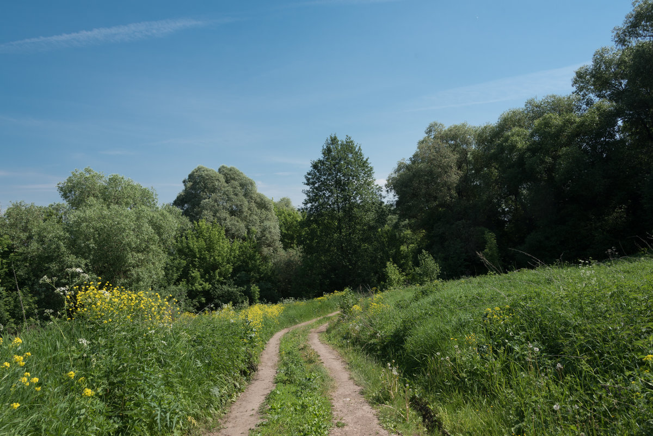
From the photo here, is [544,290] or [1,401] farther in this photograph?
[544,290]

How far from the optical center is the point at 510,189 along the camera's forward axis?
26.9m

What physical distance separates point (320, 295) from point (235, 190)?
17.3 m

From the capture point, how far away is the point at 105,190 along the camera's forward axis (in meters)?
27.7

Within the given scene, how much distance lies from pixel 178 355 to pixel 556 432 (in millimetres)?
5997

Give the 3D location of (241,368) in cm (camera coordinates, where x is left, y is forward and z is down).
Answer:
(231, 870, 409)

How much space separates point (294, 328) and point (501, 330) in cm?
1440

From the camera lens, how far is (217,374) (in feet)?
23.1

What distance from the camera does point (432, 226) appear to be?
3281cm

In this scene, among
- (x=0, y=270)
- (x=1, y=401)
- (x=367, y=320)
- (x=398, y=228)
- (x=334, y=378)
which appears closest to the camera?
(x=1, y=401)

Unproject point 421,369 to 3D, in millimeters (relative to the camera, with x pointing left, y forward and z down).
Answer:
(-2134, 7195, 3412)

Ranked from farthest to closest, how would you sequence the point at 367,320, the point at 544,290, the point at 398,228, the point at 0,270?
the point at 398,228, the point at 0,270, the point at 367,320, the point at 544,290

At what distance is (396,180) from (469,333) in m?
28.5

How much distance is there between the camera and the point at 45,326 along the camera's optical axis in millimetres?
5473

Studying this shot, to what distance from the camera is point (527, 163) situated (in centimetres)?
2352

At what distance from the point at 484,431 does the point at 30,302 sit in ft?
88.4

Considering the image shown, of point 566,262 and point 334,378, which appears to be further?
point 566,262

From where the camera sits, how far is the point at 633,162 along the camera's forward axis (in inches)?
798

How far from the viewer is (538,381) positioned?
175 inches

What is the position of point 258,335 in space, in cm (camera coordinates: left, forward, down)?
(249, 1179, 433)

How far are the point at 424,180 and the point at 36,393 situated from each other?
31.2m

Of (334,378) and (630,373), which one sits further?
(334,378)

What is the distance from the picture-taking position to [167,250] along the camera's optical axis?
110 feet
